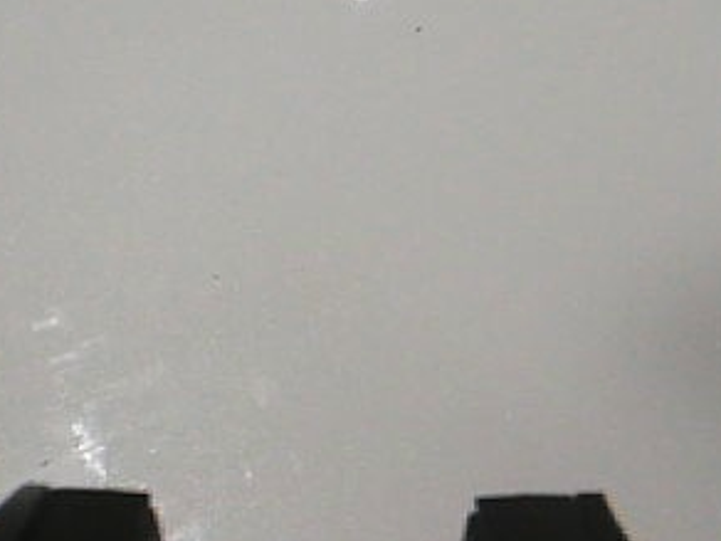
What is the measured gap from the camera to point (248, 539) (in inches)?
14.19

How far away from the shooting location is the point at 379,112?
0.491 metres

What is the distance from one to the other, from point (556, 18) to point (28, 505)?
46.5 cm

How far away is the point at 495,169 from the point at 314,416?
0.451 ft

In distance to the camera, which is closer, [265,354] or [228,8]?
[265,354]

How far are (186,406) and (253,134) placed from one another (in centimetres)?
13.2

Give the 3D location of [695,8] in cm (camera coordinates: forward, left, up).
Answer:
(55.3, -15.0, 11.7)

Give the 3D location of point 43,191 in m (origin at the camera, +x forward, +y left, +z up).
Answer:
(0.449, 0.118, 0.029)

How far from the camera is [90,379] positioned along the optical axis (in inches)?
15.52

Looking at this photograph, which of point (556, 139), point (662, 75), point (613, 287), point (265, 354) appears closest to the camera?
point (265, 354)

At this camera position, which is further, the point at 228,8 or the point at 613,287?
the point at 228,8

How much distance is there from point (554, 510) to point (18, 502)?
0.162ft

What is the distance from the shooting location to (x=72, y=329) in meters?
0.407

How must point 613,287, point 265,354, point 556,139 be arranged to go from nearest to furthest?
1. point 265,354
2. point 613,287
3. point 556,139

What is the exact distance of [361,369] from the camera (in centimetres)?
40.5

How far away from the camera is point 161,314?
414mm

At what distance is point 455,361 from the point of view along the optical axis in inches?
16.14

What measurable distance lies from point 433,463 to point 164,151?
0.552 feet

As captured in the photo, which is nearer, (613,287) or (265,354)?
(265,354)

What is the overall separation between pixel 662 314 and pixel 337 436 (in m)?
0.128

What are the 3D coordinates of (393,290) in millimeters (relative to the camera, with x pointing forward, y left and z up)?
(429, -12, -7)

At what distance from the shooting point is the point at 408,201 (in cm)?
45.9

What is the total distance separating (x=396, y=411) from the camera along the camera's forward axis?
39.5 cm
